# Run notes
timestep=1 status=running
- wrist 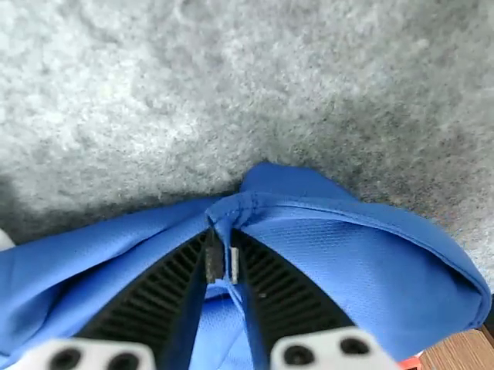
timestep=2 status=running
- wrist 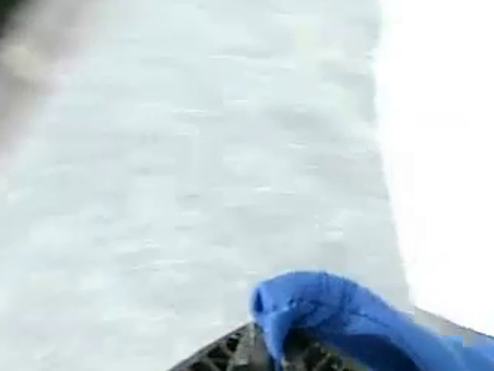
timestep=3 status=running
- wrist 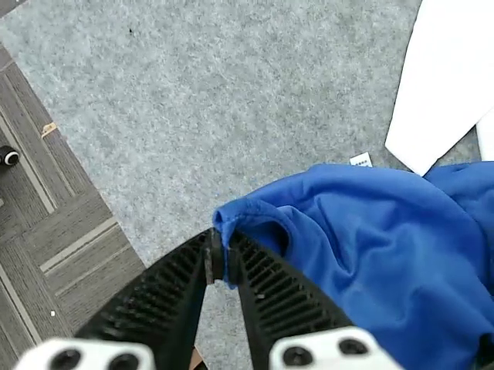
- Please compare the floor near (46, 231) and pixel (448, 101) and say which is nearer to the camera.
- pixel (448, 101)
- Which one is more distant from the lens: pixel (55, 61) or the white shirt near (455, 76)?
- pixel (55, 61)
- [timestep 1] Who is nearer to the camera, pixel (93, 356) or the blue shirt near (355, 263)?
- pixel (93, 356)
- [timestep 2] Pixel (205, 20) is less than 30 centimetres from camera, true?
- no
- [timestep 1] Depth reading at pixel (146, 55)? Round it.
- 12 centimetres
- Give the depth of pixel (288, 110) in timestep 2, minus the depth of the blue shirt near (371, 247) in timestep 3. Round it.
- 17 centimetres
